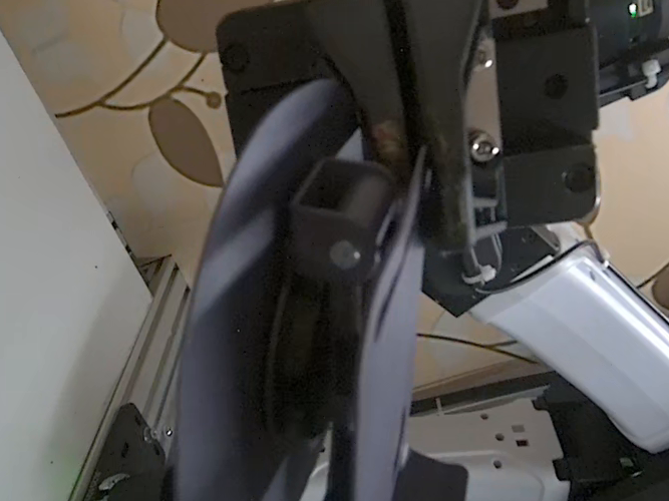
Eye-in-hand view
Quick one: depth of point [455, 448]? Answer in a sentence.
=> I'd say 0.462 m.
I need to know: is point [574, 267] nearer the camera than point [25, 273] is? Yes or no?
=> yes
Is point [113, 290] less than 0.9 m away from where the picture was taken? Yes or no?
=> yes
